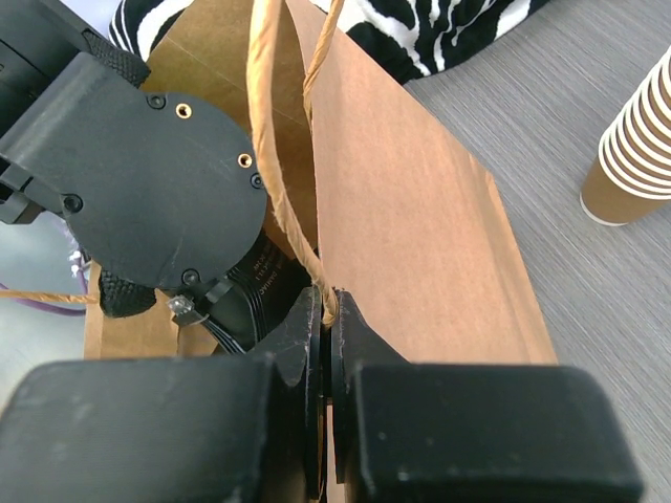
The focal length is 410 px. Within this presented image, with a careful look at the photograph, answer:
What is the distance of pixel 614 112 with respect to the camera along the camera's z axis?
480 millimetres

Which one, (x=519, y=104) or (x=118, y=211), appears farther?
(x=519, y=104)

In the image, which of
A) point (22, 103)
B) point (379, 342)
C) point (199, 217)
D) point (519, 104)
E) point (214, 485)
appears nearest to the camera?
point (214, 485)

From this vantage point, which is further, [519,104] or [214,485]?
[519,104]

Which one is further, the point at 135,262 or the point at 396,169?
the point at 396,169

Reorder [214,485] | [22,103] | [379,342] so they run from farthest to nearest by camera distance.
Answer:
1. [22,103]
2. [379,342]
3. [214,485]

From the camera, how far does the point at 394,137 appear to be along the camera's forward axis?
0.208 m

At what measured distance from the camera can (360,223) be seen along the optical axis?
0.525ft

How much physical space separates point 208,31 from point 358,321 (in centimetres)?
16.0

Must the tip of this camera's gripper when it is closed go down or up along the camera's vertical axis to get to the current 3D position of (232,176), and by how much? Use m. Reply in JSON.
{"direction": "up", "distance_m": 0.040}

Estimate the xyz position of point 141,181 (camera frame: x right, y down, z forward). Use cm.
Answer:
(-5.4, -1.9, 11.3)

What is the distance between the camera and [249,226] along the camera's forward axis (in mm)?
126

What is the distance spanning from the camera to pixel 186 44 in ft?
0.634

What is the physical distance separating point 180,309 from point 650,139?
344 mm

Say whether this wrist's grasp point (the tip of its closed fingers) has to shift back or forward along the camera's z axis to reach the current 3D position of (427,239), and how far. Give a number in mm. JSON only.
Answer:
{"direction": "forward", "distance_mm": 49}

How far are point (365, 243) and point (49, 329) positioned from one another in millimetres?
523

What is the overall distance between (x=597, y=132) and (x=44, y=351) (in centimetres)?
71.6

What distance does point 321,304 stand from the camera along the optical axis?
0.126m

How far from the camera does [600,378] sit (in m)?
0.033

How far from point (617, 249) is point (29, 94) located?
1.621 feet

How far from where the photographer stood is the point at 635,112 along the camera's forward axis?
0.311m

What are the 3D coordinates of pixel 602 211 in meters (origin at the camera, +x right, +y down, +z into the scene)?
(0.269, -0.040, 0.412)

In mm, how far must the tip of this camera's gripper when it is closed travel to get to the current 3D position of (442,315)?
64

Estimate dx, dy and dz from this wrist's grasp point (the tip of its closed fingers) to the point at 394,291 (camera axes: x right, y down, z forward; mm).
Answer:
(26, -2, 16)

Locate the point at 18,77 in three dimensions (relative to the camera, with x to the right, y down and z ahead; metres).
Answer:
(-0.117, -0.064, 0.150)

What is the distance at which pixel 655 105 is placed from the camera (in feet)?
0.938

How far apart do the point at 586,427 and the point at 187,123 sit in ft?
0.389
